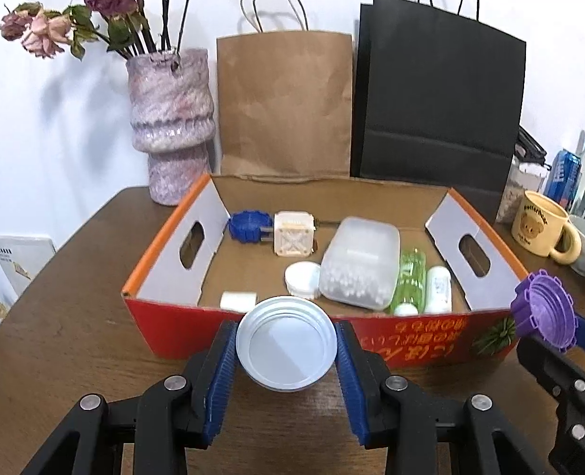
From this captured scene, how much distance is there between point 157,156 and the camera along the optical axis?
1.280 ft

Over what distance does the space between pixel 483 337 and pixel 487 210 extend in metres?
0.302

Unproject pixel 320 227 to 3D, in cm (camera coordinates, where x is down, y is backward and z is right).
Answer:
(-1.3, -38.1, 3.6)

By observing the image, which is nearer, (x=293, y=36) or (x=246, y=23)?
(x=293, y=36)

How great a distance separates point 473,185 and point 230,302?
15.47 inches

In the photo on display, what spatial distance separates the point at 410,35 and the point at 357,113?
141 millimetres

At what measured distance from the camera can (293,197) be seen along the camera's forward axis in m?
0.370

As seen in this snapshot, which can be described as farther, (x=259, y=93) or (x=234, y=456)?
(x=259, y=93)

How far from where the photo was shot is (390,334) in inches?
6.93

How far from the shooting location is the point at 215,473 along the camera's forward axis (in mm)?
134

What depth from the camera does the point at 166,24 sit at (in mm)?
273

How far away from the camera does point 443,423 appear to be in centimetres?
6.0

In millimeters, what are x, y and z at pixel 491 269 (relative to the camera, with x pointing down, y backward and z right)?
(30, -245, 201)

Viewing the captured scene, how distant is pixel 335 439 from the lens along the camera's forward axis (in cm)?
15.9

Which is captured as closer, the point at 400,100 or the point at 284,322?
the point at 284,322

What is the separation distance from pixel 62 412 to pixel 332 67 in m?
0.495

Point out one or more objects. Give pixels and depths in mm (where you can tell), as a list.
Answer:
- black paper bag [437, 101]: 332 mm
- brown paper bag [284, 101]: 388 mm
- white round lid [285, 344]: 110 mm
- cream cube [294, 232]: 311 mm
- clear lidded container [361, 261]
- white bottle [438, 290]: 245 mm

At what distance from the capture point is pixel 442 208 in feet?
1.172
